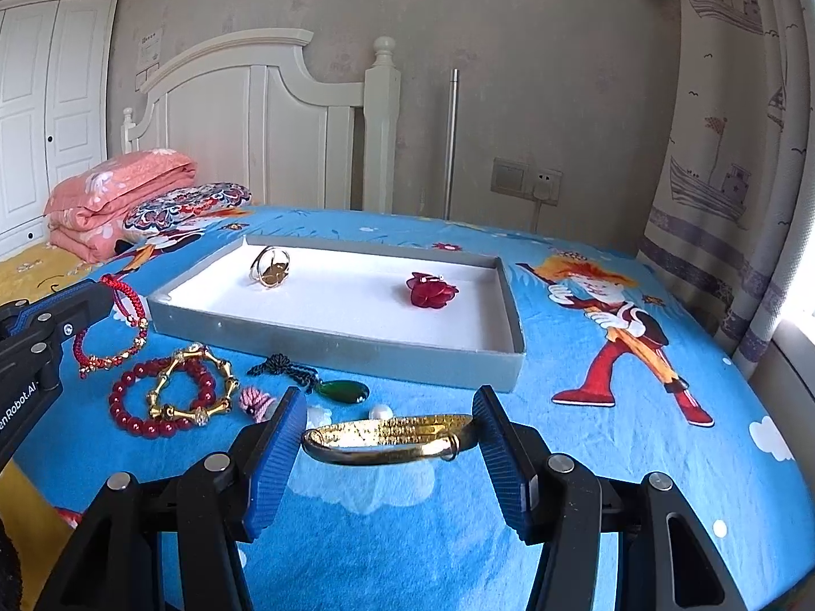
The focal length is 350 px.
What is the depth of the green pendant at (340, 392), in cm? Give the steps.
True size ≈ 3.2 cm
Opposite edges: (317, 392), (369, 392)
Size in pixels = 369 - 317 = 52 px
Distance from the camera = focal length × true size / size in pixels = 350 × 3.2 / 52 = 21.5 cm
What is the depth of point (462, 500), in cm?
15.0
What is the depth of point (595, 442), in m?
0.177
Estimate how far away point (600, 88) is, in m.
0.600
